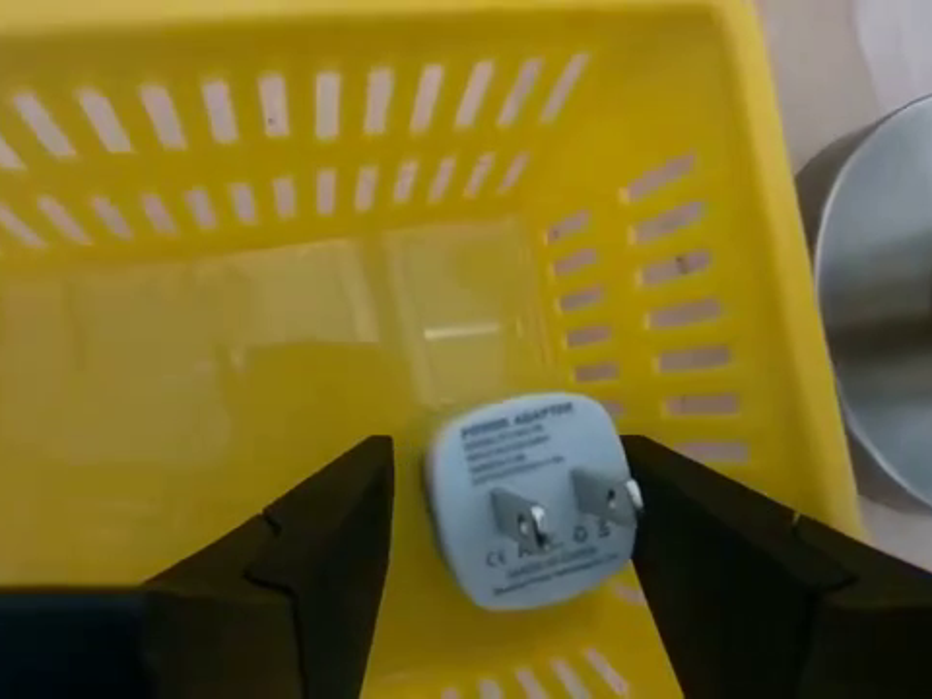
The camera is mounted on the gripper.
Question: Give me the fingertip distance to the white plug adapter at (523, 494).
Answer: 2.9 cm

